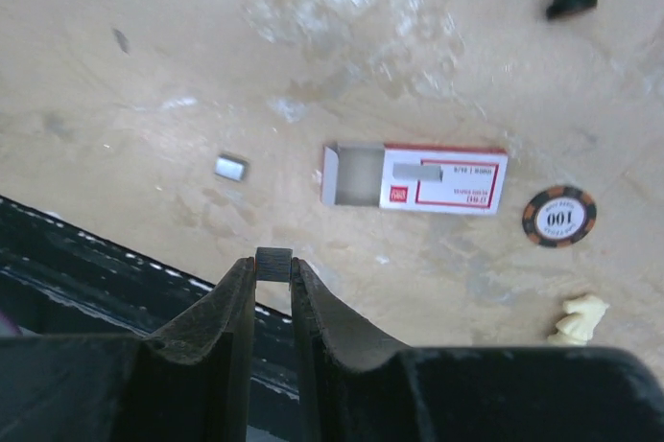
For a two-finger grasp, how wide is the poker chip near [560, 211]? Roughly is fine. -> Approx. 4 cm.
